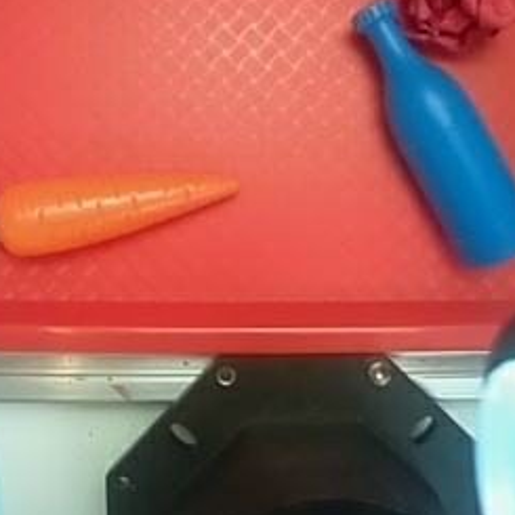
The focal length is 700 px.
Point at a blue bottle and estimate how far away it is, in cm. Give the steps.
Location: (444, 137)
Opposite edges: (370, 5), (508, 258)
Size in pixels = sqrt((508 - 370)^2 + (258 - 5)^2) = 288 px
Physical size: about 11.3 cm
Depth = focal length * physical size / size in pixels = 700 * 11.3 / 288 = 27.5 cm
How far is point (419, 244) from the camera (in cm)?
29.0
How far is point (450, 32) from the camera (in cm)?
27.7
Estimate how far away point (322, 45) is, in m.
0.294
